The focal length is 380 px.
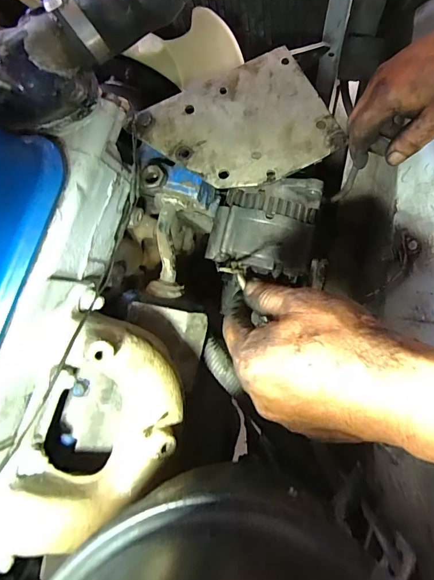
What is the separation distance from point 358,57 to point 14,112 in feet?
1.634

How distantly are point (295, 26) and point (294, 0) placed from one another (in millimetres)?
41

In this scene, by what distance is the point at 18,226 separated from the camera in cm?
28.6

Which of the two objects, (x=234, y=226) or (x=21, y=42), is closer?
(x=21, y=42)

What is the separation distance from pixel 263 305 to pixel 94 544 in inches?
5.93

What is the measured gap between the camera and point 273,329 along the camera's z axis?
0.787ft

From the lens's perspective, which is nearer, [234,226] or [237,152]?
[237,152]

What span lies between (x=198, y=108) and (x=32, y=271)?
0.220 meters

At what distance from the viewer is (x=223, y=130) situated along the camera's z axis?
367mm

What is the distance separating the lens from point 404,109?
0.268 metres

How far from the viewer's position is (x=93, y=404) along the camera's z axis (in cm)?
40.8

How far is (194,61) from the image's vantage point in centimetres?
42.2

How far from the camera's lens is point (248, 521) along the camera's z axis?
0.233 m

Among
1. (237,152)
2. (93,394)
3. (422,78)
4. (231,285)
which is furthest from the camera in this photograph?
(231,285)

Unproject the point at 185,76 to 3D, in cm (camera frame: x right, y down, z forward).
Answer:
(-4.3, -28.4, 44.9)

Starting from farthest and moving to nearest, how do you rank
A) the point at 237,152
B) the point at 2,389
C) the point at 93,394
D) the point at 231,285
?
the point at 231,285, the point at 93,394, the point at 237,152, the point at 2,389

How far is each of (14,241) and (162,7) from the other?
0.203 meters

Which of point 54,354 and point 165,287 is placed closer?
point 54,354

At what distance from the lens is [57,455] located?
1.326 ft

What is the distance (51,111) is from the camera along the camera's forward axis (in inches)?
11.27

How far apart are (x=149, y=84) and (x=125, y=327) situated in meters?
0.322

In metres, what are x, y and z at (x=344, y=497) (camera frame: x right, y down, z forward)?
(0.084, 0.122, 0.274)

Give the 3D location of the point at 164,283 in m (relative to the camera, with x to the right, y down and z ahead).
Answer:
(-0.053, -0.016, 0.428)
